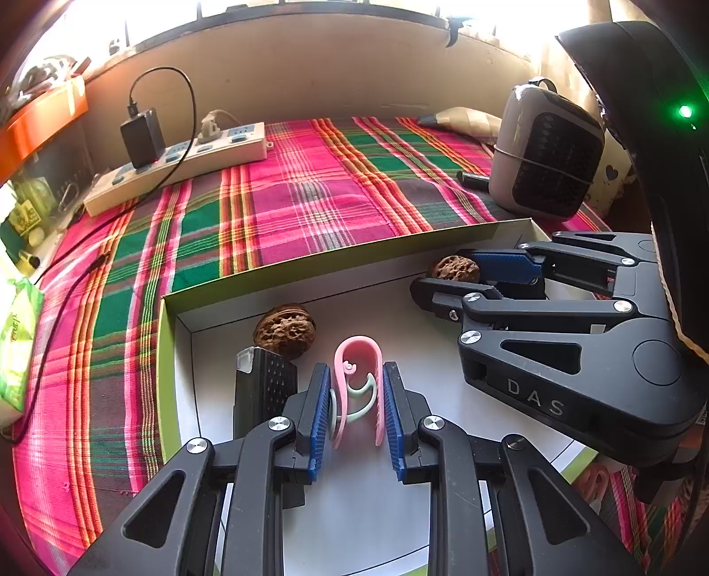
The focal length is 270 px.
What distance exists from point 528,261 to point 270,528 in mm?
149

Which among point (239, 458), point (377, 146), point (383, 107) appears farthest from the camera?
point (383, 107)

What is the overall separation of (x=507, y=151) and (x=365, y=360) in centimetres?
21.3

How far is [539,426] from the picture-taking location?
114mm

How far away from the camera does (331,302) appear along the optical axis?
0.153m

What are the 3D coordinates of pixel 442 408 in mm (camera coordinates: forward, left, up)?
(122, -43, -53)

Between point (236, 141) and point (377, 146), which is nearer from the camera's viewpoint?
point (236, 141)

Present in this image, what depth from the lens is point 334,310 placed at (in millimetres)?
150

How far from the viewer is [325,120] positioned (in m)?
0.345

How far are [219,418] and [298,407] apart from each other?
54 mm

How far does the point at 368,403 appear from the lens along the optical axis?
0.107 meters

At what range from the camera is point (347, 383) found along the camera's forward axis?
112 millimetres

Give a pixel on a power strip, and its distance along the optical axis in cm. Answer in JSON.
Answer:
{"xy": [214, 158], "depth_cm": 23.8}

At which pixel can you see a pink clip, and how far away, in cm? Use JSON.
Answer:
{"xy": [355, 350], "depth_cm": 12.0}

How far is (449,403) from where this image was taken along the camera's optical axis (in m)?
0.123

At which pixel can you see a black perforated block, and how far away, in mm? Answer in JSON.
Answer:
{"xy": [264, 390], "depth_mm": 99}

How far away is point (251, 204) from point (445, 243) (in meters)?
0.157

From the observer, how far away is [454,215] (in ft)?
0.711

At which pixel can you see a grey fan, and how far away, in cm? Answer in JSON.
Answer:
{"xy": [545, 155], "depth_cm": 16.8}

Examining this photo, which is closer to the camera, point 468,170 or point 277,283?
point 277,283

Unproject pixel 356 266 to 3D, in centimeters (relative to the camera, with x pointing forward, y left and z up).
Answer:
(14.4, -0.1, 1.8)
